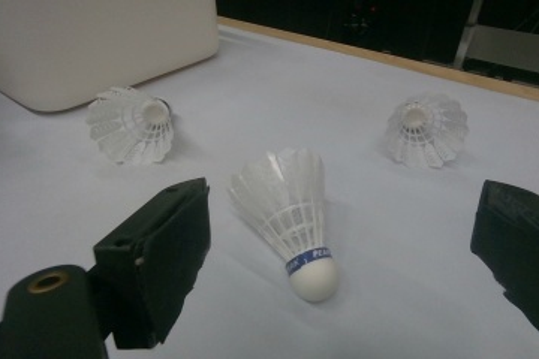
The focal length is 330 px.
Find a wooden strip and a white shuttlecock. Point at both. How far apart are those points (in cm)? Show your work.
Wooden strip: pixel (533, 91), depth: about 45.3 cm
White shuttlecock: pixel (276, 190), depth: about 19.2 cm
Difference in the image plane: about 35.9 cm
Depth difference = 45.3 - 19.2 = 26.1 cm
Total distance = sqrt(difference in the image plane^2 + depth difference^2) = sqrt(35.9^2 + 26.1^2) = 44.4 cm
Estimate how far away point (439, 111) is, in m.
0.269
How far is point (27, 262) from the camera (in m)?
0.196
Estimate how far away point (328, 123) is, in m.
0.332
